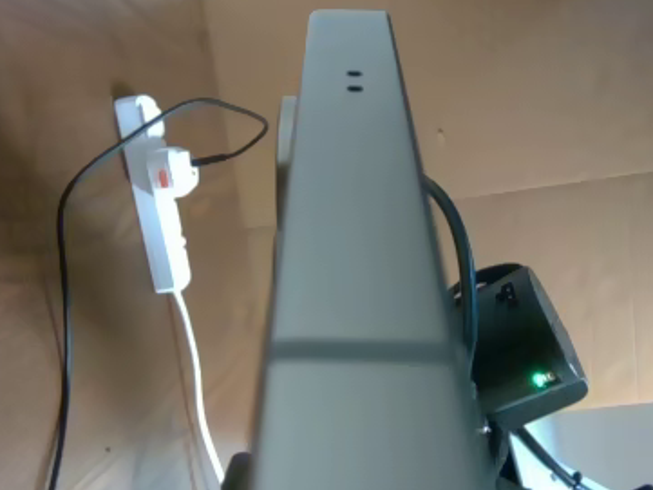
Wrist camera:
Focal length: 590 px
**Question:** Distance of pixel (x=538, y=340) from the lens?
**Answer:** About 24.9 centimeters

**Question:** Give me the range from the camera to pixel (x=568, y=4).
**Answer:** About 93.2 centimeters

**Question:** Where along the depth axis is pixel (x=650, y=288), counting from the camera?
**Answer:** About 101.0 centimeters

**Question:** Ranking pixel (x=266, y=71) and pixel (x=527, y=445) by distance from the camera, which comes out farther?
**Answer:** Pixel (x=266, y=71)

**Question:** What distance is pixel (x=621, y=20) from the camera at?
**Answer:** About 92.6 centimeters

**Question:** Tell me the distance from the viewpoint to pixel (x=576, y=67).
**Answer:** About 95.0 centimeters

